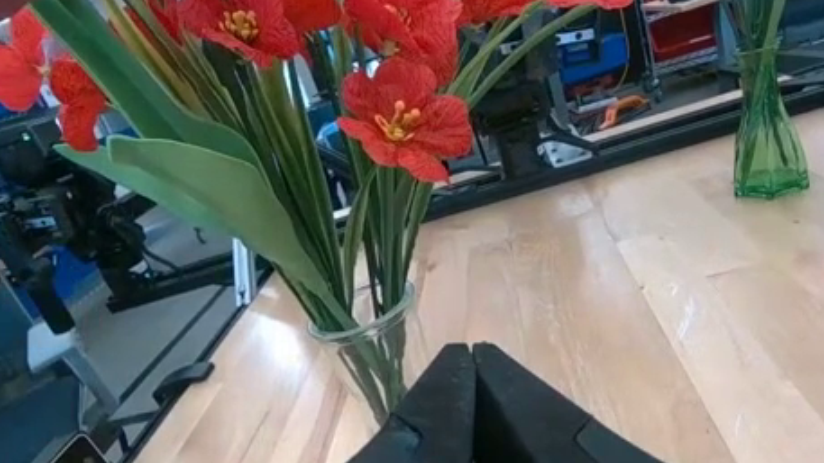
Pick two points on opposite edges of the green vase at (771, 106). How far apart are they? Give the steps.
Actual size ≈ 12.7 cm
Edge pixels: (771, 47), (771, 199)
Size in the image = 199 - 47 = 152 px
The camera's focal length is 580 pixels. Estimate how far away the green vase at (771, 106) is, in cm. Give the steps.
Depth = focal length * actual size / size in the image = 580 * 12.7 / 152 = 48.5 cm
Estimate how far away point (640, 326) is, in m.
0.406
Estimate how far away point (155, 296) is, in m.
0.855
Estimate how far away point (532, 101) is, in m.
0.702
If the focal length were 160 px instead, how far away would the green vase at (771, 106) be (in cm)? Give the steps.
Depth = focal length * actual size / size in the image = 160 * 12.7 / 152 = 13.4 cm
